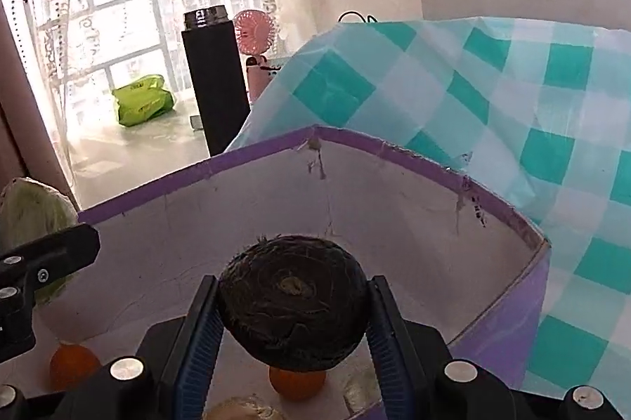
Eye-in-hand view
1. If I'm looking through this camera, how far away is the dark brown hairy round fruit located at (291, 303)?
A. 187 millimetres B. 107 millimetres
B.
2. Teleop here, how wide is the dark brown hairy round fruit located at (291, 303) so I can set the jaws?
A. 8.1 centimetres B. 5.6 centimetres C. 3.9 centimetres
C.
